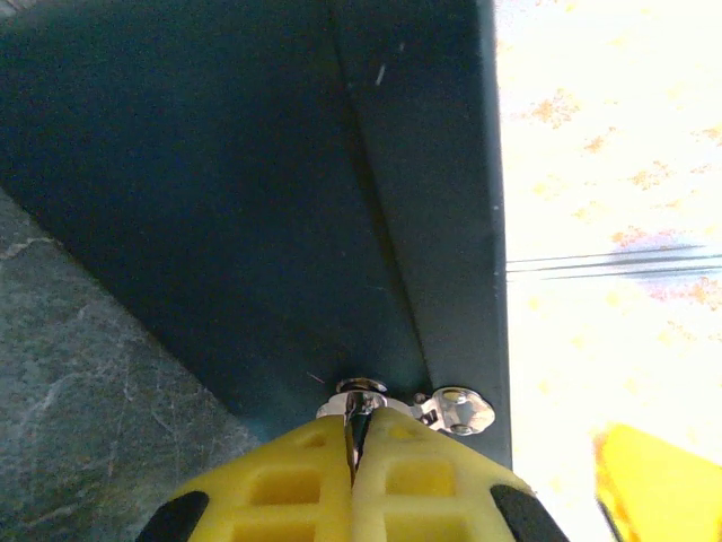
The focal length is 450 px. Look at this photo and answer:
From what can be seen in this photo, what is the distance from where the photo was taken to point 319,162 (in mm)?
62

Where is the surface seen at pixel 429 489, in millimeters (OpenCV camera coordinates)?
(12, 36, 73)

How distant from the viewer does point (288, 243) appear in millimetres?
74

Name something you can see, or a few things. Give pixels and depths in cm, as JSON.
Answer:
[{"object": "shiny little padlock", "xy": [457, 409], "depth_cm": 10.6}, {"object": "thin silver key", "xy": [358, 398], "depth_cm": 10.0}, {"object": "painted box", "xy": [226, 203], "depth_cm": 6.9}]

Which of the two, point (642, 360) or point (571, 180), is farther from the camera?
point (642, 360)

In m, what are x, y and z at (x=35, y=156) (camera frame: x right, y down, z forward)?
(-0.047, -0.017, 0.065)

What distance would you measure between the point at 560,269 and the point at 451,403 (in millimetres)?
731

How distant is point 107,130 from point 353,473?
0.062 metres

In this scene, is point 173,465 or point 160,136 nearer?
point 160,136

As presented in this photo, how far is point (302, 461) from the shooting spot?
0.072m

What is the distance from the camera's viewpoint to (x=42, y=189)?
0.227 ft

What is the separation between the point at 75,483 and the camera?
0.077 meters

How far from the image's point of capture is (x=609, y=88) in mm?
460

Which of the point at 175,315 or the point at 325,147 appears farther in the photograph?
the point at 175,315

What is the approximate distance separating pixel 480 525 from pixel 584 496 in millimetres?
705

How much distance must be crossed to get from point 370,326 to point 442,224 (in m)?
0.029

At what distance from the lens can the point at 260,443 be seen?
0.451 feet

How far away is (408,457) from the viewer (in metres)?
0.072
